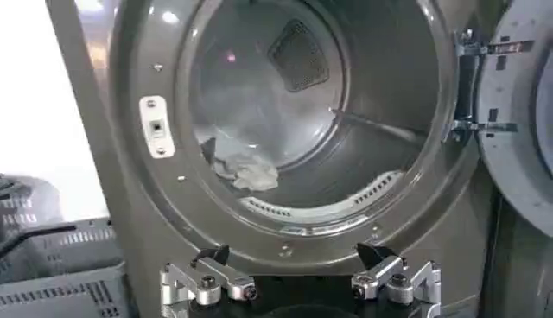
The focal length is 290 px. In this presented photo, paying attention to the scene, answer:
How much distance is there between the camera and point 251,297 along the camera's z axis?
11.9 cm

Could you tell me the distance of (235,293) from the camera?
0.388 feet

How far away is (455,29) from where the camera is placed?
225 millimetres

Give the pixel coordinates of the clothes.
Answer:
(247, 172)
